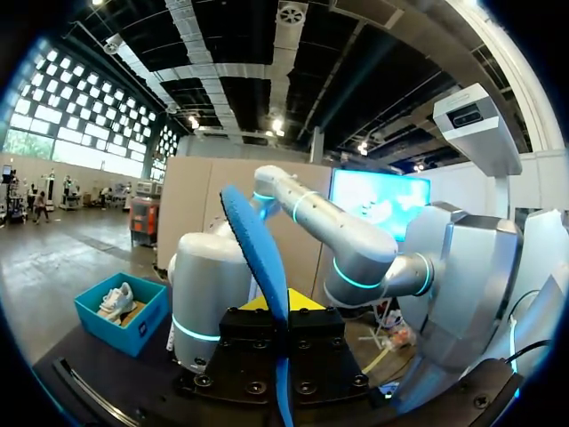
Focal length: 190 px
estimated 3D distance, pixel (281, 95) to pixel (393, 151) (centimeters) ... 445.7
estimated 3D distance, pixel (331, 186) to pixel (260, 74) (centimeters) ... 374.2
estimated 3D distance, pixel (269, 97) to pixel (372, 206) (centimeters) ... 487.2
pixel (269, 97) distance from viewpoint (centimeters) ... 484.0
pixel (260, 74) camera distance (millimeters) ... 3679
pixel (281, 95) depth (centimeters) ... 459.9
